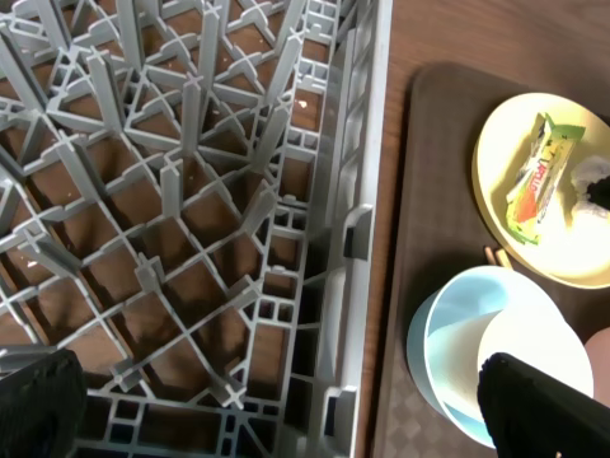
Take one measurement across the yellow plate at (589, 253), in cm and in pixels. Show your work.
Actual size ~ 18.1 cm
Opposite edges: (535, 93), (578, 286)
Size in the image = sqrt((578 - 535)**2 + (286 - 93)**2) = 198 px
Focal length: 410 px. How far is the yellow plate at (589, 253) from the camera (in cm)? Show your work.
Distance = focal length * actual size / size in the image = 410 * 18.1 / 198 = 37.5 cm
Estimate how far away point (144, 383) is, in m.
0.257
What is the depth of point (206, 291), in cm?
28.9
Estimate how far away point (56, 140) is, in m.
0.292
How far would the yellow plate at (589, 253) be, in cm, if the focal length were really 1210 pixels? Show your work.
Distance = focal length * actual size / size in the image = 1210 * 18.1 / 198 = 110.6 cm
